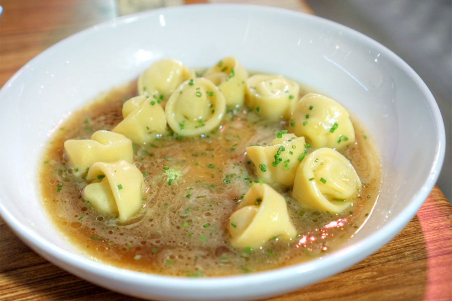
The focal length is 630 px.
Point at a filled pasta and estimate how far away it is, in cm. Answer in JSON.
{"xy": [98, 150], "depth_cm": 30.6}
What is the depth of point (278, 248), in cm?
27.0
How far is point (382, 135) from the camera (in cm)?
31.8
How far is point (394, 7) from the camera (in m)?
0.37
